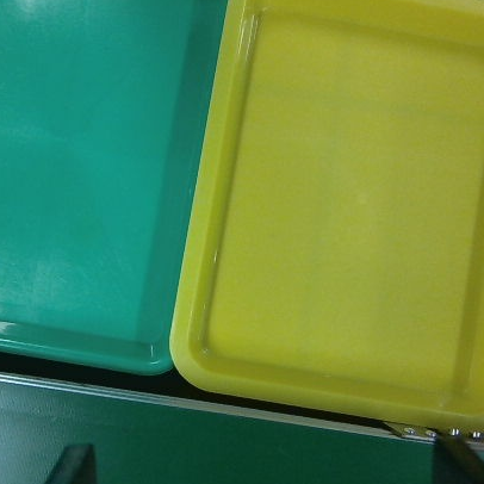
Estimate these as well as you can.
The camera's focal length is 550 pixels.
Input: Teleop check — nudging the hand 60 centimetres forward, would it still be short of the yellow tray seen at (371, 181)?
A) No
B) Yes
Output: A
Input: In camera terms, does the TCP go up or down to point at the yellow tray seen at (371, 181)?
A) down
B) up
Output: B
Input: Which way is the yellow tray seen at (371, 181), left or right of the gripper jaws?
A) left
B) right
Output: B
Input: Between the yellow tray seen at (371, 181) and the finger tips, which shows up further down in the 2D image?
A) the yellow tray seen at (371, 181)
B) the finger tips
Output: B
